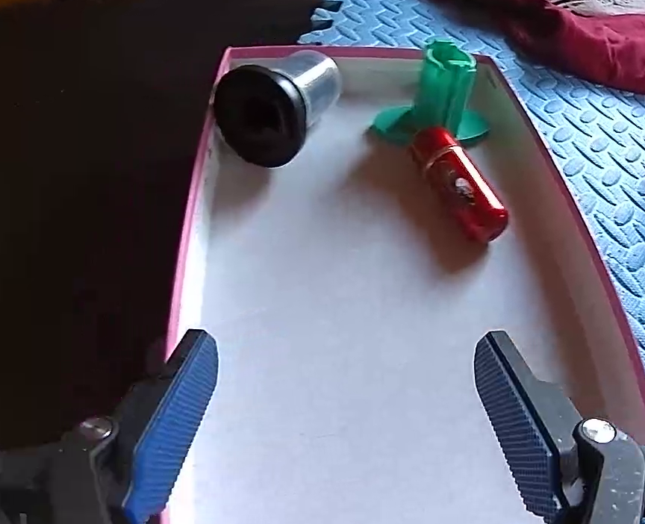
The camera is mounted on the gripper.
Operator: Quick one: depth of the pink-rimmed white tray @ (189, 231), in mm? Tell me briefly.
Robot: 195 millimetres, roughly.
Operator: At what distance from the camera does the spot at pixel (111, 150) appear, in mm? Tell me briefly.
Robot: Looks like 289 millimetres.
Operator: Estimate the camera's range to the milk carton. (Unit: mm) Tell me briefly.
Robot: I can't see the milk carton here.
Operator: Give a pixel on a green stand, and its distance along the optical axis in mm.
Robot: (441, 100), 246 millimetres
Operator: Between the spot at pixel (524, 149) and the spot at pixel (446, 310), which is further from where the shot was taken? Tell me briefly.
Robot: The spot at pixel (524, 149) is the farther one.
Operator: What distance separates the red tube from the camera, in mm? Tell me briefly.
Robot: 229 millimetres from the camera.
